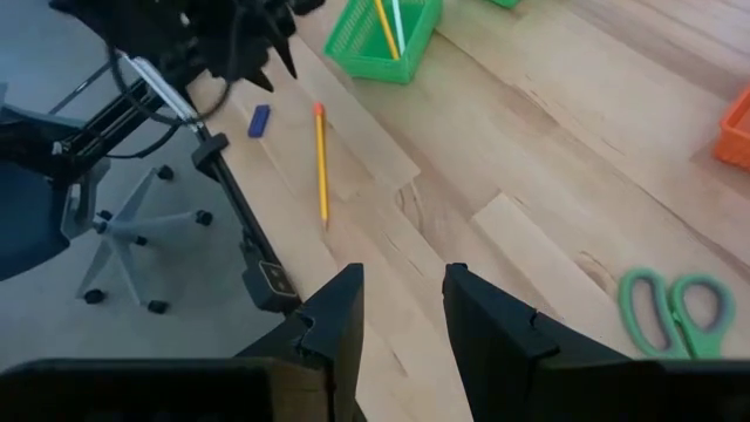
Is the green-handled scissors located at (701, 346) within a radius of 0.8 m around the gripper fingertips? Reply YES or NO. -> YES.
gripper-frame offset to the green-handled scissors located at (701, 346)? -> 0.240 m right, 0.140 m down, 0.138 m forward.
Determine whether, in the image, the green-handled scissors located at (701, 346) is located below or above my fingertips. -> Below.
